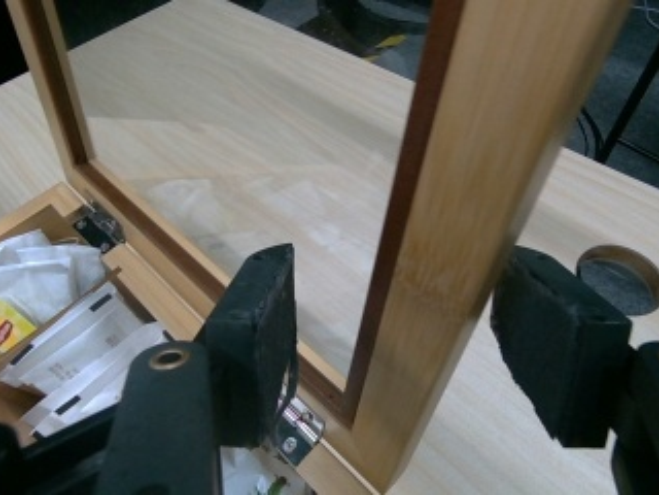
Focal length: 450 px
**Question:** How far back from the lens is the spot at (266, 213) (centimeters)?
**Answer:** 32.0cm

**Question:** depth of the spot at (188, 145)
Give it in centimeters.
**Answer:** 37.3cm

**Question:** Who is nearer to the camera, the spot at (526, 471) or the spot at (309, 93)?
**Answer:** the spot at (526, 471)

